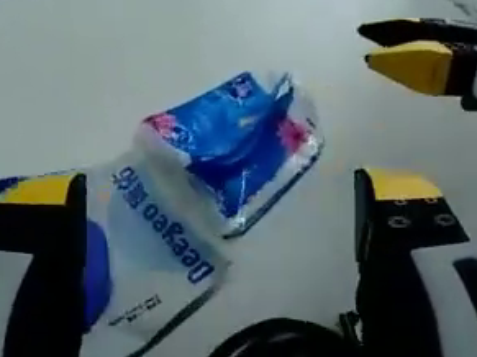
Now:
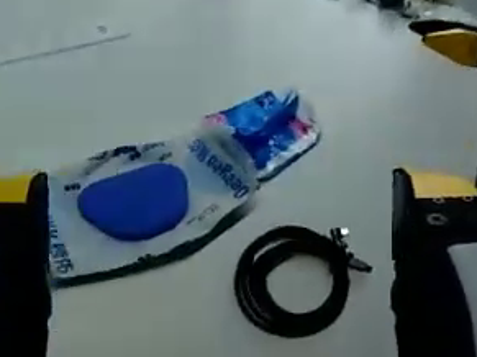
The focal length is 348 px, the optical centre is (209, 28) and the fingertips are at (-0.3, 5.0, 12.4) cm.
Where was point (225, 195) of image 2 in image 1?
[173, 276]
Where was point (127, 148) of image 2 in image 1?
[14, 180]
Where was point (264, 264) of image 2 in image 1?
out of view
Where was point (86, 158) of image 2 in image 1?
out of view
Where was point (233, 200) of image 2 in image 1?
[187, 287]
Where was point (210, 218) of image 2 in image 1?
[148, 320]
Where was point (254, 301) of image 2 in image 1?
out of view
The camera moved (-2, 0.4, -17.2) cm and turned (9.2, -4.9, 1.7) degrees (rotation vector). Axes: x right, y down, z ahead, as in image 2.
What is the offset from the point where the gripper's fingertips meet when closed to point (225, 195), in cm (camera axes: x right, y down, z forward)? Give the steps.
In image 1: (173, 276)
Lens distortion: too large to triangulate
Depth by eye ≈ 30.8 cm
Right of the camera ≈ 1.5 cm
Down from the camera ≈ 16.1 cm
From the fingertips = (right, down, depth) − fingertips = (1.5, 16.1, 30.8) − (-0.3, 5.0, 12.4) = (1.8, 11.1, 18.4) cm
Between the fingers? no
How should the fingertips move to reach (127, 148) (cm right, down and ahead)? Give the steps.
In image 1: (14, 180)
Lens distortion: too large to triangulate
Depth by eye ≈ 34.7 cm
Right of the camera ≈ -8.8 cm
Down from the camera ≈ 12.7 cm
From the fingertips = (right, down, depth) − fingertips = (-8.8, 12.7, 34.7) − (-0.3, 5.0, 12.4) = (-8.5, 7.7, 22.3) cm
Between the fingers? no
